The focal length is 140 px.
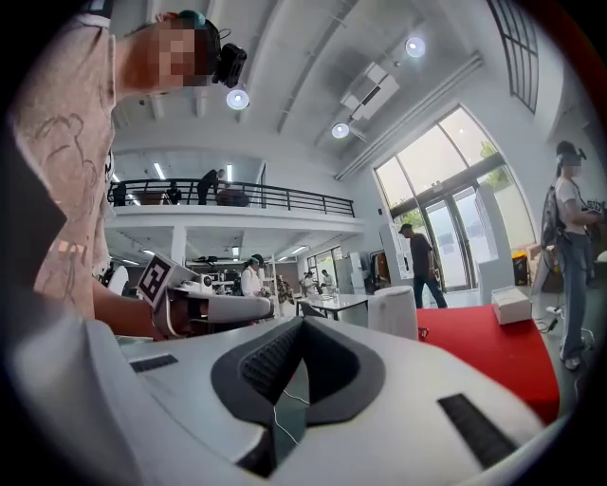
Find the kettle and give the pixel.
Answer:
(206,284)

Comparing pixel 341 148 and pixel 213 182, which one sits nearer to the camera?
pixel 213 182

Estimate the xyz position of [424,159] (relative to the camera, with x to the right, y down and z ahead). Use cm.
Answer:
(318.6, -216.8, 281.1)

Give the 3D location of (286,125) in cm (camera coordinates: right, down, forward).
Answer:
(-52.9, -358.1, 369.3)

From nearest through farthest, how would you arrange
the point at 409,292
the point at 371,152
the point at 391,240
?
the point at 409,292 → the point at 391,240 → the point at 371,152

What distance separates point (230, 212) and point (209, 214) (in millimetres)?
461

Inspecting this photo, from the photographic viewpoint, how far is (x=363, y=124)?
3523 mm

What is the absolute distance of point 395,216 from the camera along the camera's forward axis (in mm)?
3720

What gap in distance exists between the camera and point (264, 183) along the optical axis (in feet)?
12.573

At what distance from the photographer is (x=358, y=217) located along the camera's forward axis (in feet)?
14.384

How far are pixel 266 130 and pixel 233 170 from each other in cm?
197.1

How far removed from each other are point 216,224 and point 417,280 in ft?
12.974

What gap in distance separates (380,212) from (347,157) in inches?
93.46

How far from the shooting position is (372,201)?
4.000 meters

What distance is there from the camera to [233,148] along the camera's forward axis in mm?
3443

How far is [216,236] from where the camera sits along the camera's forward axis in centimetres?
363.0

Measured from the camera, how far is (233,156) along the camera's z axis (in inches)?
167.82

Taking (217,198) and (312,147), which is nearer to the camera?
(217,198)
